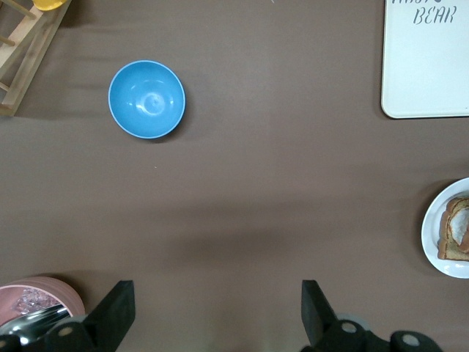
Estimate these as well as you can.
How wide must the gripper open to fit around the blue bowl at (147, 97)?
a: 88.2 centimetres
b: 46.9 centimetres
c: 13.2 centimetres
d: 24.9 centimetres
c
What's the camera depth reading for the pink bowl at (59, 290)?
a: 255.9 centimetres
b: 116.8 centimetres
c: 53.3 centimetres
c
